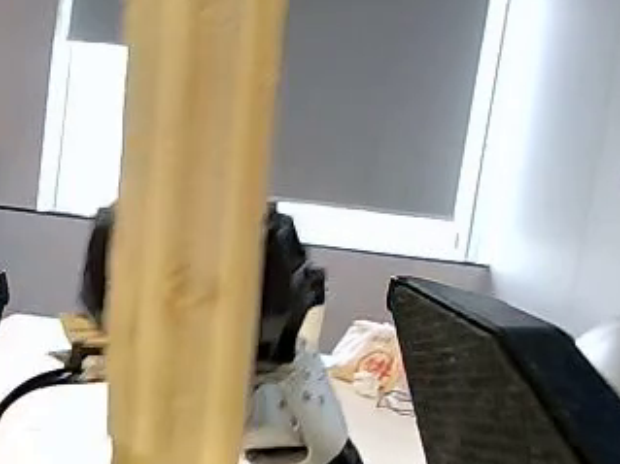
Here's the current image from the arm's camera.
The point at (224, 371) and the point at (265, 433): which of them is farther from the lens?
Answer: the point at (265, 433)
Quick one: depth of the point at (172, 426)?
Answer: 12.3 cm
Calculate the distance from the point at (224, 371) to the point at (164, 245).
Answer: 3.0 cm
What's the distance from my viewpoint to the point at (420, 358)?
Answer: 9.3 cm
